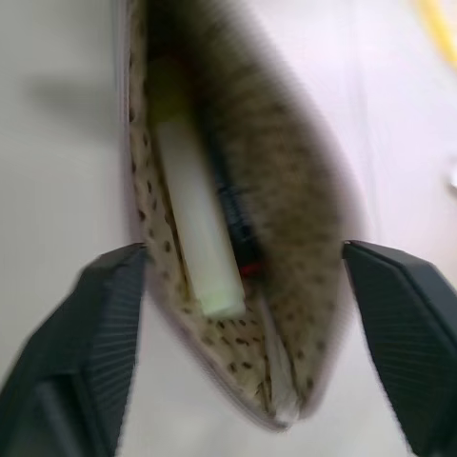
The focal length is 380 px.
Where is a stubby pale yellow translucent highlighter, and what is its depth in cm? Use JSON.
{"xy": [216, 285], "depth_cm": 19.1}
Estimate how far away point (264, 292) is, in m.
0.213
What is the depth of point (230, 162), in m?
0.192
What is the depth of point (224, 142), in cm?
18.8
